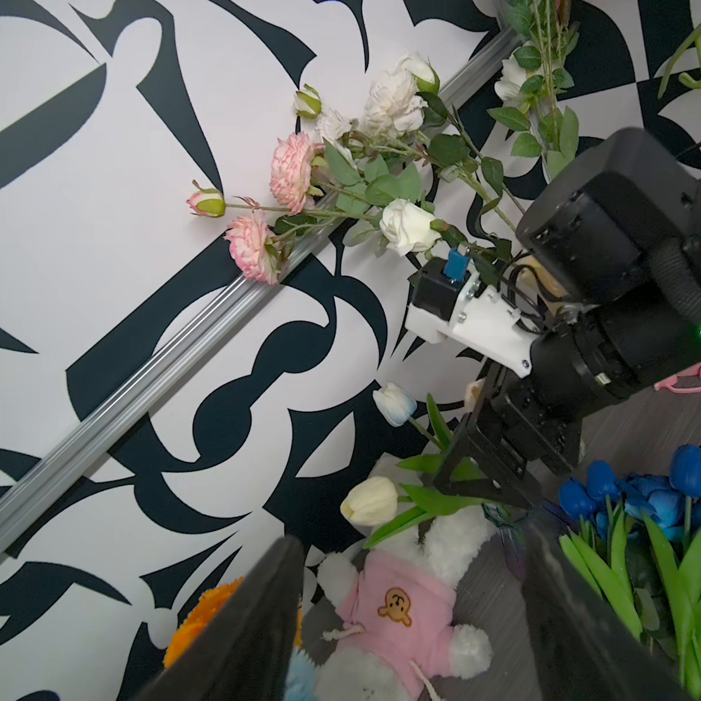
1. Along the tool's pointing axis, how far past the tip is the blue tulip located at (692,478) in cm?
~20.1 cm
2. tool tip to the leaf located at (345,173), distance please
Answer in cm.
~39.7 cm
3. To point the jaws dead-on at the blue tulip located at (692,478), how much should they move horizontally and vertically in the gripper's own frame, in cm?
26.1 cm to the right / 18.0 cm down
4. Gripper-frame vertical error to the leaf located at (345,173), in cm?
4.5 cm up
